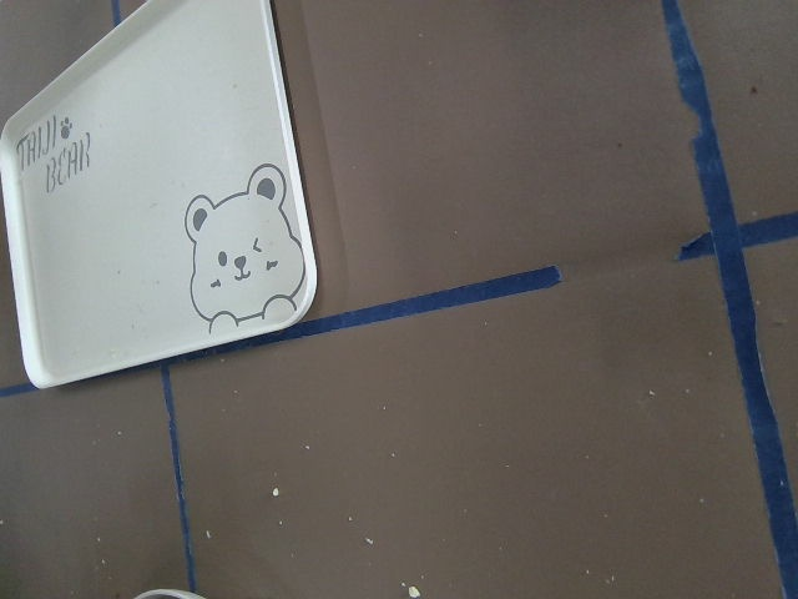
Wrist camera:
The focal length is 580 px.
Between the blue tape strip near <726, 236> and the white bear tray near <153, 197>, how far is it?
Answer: About 15.7 in apart.
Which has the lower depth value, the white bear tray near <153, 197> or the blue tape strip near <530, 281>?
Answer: The blue tape strip is the nearer one.
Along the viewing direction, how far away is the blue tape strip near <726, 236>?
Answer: The blue tape strip near <726, 236> sits about 9.5 in away.
